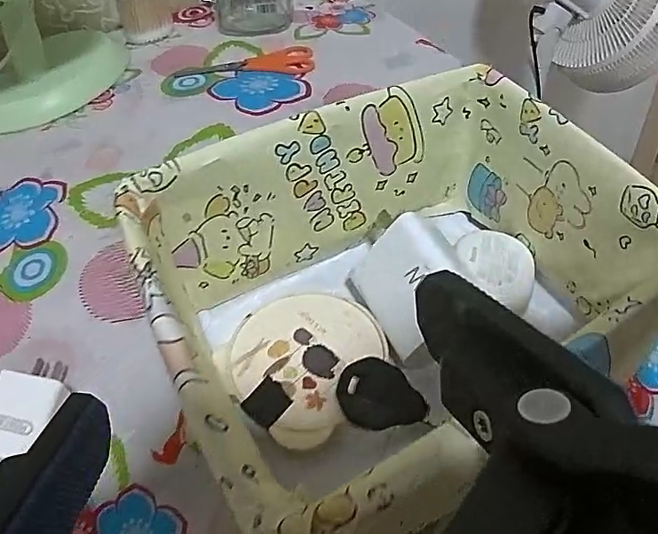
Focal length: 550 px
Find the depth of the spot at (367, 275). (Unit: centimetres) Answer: 26.0
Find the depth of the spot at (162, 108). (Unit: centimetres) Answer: 42.5
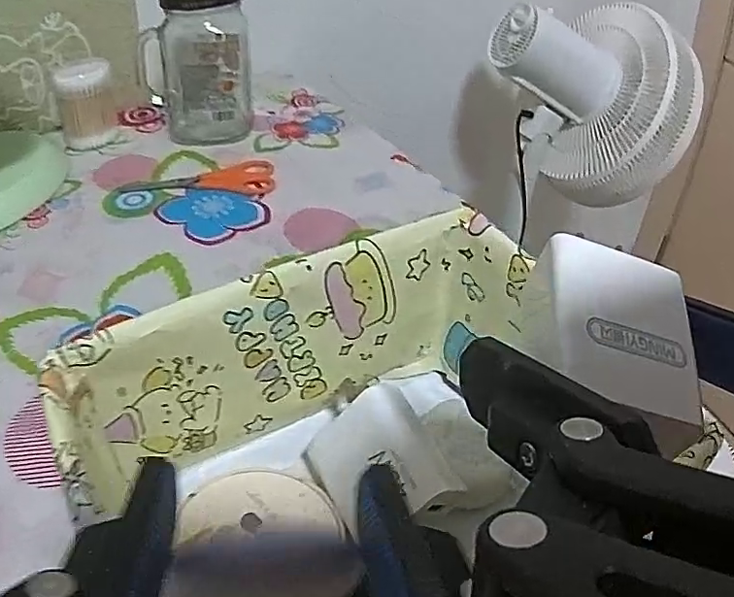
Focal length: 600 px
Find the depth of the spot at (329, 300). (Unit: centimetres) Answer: 24.3
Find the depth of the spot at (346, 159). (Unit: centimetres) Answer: 49.7
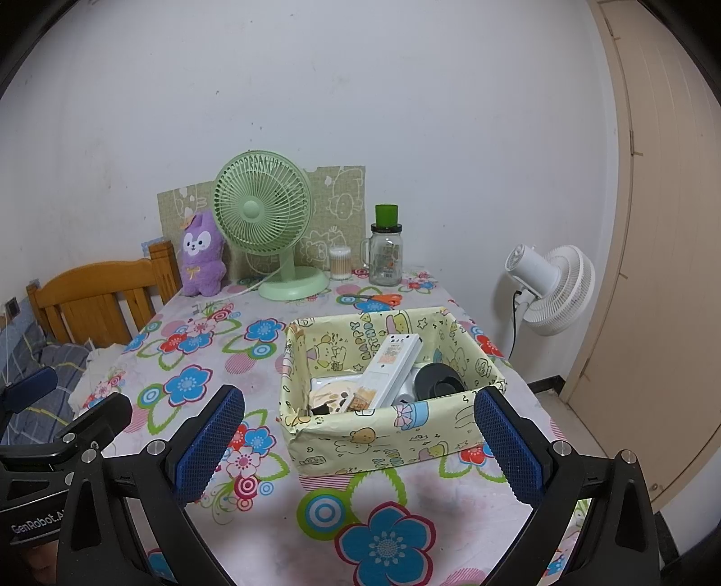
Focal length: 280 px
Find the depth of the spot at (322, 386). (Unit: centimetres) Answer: 34.4
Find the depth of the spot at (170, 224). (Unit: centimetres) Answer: 64.0
